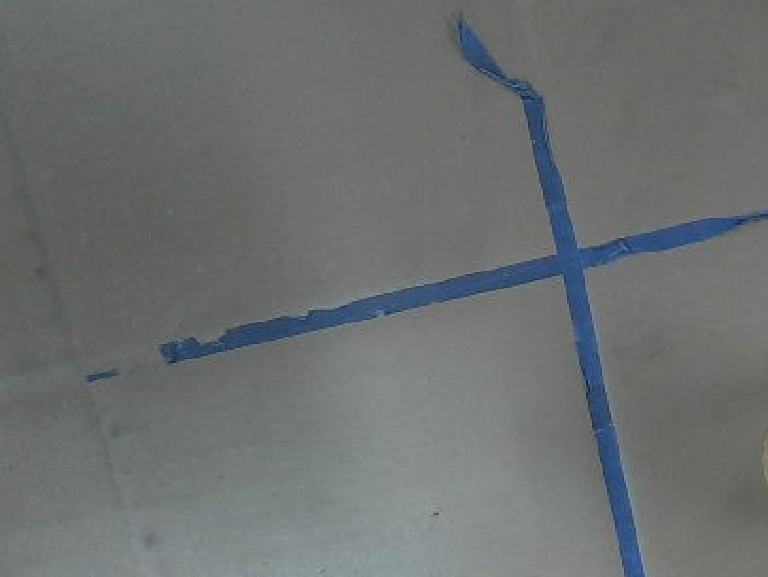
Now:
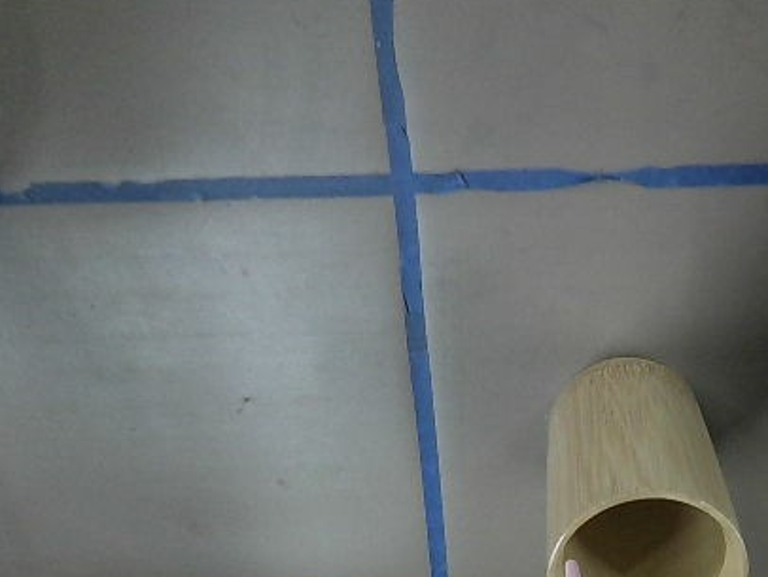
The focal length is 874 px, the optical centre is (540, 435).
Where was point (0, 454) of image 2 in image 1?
out of view
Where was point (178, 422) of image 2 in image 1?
[368, 553]
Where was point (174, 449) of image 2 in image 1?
out of view
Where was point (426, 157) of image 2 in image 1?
[589, 233]
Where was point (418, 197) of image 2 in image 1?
[586, 271]
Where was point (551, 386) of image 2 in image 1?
[742, 440]
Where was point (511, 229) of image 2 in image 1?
[677, 284]
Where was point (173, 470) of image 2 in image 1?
out of view
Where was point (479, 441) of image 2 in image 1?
[677, 516]
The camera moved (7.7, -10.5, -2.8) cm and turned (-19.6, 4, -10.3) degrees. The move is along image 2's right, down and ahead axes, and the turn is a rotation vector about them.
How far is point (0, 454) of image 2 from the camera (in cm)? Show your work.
Match in image 1: out of view, so can't triangulate
Estimated depth ~ 47.8 cm
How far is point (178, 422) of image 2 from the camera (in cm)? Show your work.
Match in image 1: (368, 553)
Lens distortion: small
Corrected for the turn = (368, 553) rotated by (19.6, -4, 10.3) degrees = (308, 212)
Parallax in y = 212 - 422 = -210 px
Pixels from centre = 212 - 435 = -223 px
Depth = (focal length * move down - pixels from centre * move ahead) / parallax = (874 * (-10.5) - (-223) * (-2.8)) / (-210) = (-9177 - 624.4) / (-210) = -9801.4 / (-210) = 46.7 cm
